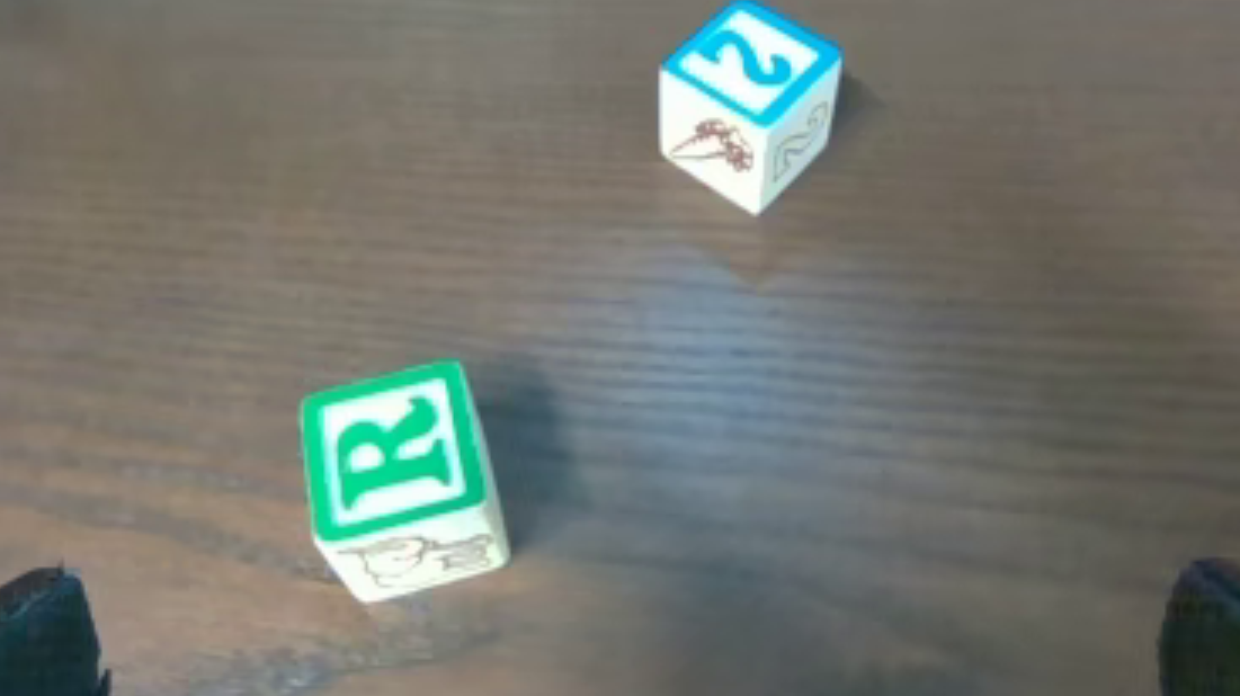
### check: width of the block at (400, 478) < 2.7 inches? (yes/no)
yes

